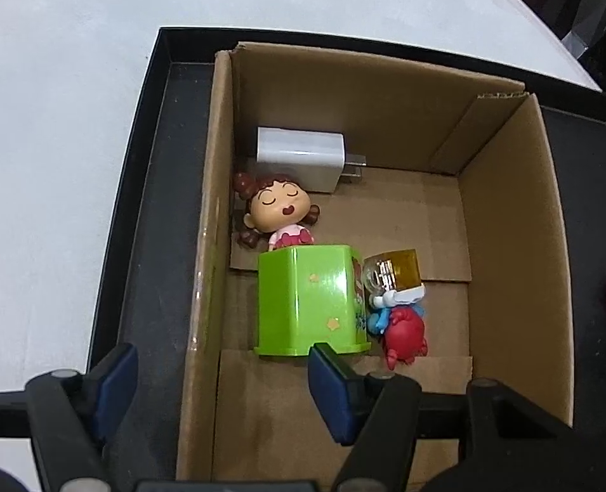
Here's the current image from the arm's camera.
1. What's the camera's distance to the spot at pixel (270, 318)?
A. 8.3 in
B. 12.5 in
A. 8.3 in
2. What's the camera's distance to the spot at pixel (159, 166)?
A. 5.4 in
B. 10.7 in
B. 10.7 in
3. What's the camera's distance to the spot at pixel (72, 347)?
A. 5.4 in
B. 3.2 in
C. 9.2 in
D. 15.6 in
C. 9.2 in
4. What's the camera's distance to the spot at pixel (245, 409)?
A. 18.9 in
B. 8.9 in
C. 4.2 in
B. 8.9 in
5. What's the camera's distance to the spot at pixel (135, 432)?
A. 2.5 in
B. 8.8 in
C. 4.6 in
B. 8.8 in
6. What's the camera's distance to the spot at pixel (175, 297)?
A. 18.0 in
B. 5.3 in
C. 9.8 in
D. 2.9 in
C. 9.8 in
